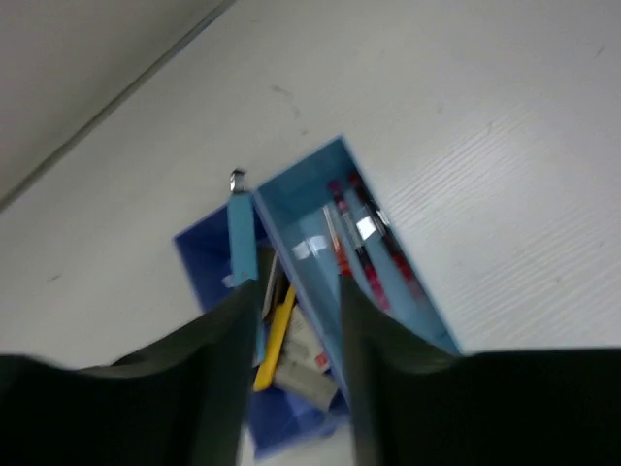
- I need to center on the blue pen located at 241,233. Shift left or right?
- left
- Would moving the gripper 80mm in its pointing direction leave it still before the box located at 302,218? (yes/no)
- yes
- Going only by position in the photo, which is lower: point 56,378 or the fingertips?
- point 56,378
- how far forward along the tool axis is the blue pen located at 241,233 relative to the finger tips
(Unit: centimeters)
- 9.3cm
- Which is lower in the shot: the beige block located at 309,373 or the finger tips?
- the beige block located at 309,373
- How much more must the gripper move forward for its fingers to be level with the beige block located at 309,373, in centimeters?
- 2.3cm
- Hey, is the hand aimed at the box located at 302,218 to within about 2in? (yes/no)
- no
